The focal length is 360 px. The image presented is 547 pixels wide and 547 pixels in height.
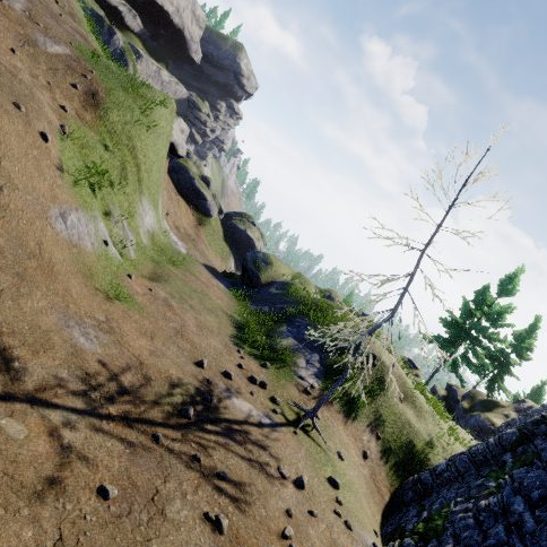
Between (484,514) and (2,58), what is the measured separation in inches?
683

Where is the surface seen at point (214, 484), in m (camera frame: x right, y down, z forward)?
(-0.88, 3.23, 5.85)

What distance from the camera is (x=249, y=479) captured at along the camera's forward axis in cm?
649

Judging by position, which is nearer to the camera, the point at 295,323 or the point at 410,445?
the point at 410,445

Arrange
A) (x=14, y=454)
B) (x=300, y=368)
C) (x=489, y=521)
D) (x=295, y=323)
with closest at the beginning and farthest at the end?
(x=14, y=454) < (x=489, y=521) < (x=300, y=368) < (x=295, y=323)

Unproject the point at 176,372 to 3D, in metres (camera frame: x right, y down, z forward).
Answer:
(-2.09, 2.16, 8.29)

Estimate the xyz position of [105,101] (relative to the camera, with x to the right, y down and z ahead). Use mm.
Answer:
(-7110, -7416, 15721)

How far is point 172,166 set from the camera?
35628mm

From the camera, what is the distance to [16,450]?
14.2 feet

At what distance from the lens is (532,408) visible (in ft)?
90.6

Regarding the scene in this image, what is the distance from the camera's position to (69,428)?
5.06 m

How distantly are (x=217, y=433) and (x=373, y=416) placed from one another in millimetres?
8022

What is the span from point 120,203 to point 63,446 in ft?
39.7

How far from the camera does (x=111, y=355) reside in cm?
724

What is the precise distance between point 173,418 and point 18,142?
278 inches

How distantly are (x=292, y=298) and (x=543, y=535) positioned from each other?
49.2 feet

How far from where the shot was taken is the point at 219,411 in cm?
794

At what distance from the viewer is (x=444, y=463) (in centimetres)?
1149

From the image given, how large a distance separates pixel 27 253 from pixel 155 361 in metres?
3.34

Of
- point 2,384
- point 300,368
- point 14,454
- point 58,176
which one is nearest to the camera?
point 14,454

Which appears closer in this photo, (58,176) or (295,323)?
(58,176)

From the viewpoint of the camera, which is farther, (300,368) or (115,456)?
(300,368)

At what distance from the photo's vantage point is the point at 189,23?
6168cm
